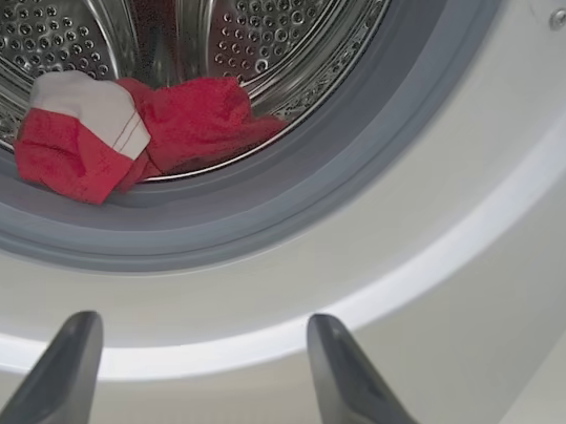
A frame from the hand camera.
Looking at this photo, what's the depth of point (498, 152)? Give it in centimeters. 28.6 cm.
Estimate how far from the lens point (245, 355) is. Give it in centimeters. 32.2 cm.
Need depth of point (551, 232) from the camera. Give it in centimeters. 30.4 cm.
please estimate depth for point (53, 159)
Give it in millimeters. 293 mm.
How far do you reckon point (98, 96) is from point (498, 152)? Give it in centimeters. 22.6 cm.
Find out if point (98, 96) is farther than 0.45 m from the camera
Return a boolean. False
